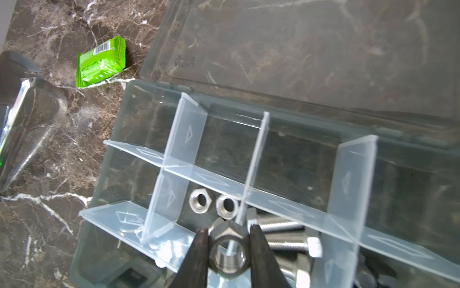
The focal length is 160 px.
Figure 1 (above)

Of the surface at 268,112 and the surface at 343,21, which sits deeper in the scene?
surface at 343,21
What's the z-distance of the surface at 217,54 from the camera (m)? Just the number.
0.202
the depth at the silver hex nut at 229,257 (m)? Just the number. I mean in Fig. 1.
0.092
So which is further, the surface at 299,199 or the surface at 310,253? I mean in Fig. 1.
surface at 299,199
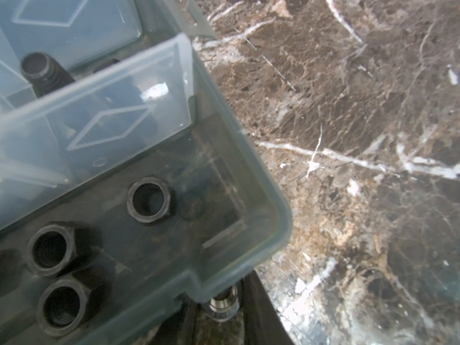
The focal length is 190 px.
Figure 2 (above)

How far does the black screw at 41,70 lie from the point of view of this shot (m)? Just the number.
0.074
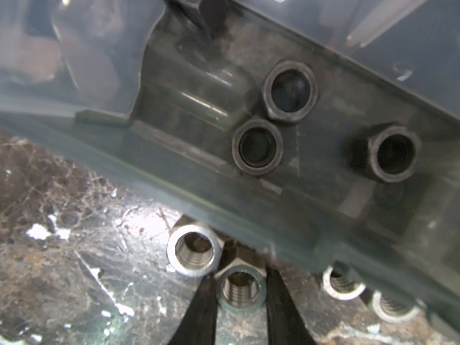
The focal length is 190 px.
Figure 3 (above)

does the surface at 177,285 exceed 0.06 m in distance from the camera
yep
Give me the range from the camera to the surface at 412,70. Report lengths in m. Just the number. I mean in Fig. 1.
0.149
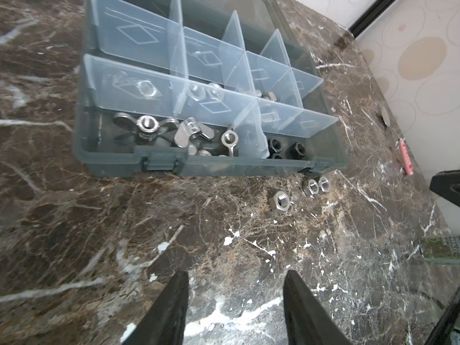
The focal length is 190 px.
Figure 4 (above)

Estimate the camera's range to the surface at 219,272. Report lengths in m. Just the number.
0.187
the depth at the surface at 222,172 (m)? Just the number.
0.200
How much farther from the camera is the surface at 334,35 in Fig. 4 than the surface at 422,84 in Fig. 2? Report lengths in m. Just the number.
0.398
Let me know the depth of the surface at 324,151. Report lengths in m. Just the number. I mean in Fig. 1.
0.158
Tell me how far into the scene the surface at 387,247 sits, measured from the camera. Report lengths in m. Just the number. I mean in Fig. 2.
0.115
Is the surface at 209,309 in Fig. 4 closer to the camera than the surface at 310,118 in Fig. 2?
nope
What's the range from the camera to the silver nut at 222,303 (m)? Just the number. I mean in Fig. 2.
0.090
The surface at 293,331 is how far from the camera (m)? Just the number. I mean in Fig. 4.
0.080
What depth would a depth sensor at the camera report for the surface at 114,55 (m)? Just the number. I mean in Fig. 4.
0.206
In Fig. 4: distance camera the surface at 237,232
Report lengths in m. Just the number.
0.209
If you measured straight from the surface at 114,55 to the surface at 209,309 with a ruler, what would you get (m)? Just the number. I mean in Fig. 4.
0.252
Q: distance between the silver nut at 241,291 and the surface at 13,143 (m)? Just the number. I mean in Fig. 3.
0.126
